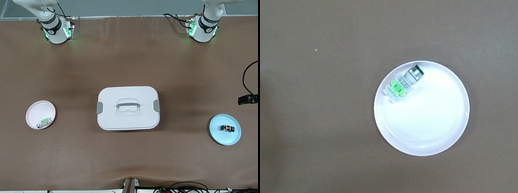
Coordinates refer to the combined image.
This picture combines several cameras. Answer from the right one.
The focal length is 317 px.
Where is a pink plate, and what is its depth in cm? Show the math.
Location: (440, 131)
Endpoints: (373, 108), (470, 108)
Apparent span = 470 − 373 = 97 px
Real span ≈ 18.7 cm
Distance from the camera = focal length × real span / apparent span = 317 × 18.7 / 97 = 61.1 cm
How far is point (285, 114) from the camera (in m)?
0.634
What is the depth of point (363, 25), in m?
0.611
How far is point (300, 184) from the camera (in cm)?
64.9
